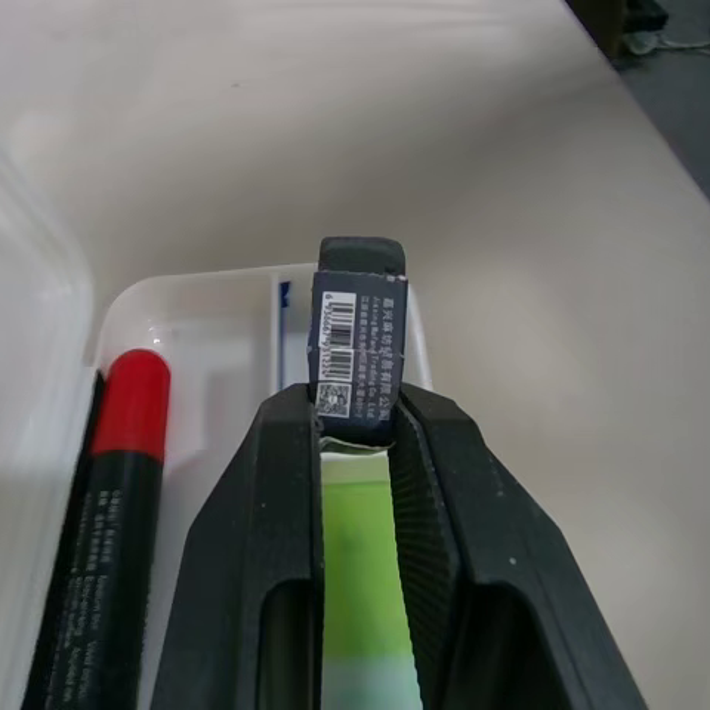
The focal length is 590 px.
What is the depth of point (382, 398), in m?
0.095
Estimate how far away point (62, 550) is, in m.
0.120
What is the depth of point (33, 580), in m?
0.113
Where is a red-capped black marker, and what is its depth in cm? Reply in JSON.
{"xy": [95, 672], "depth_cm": 10.4}
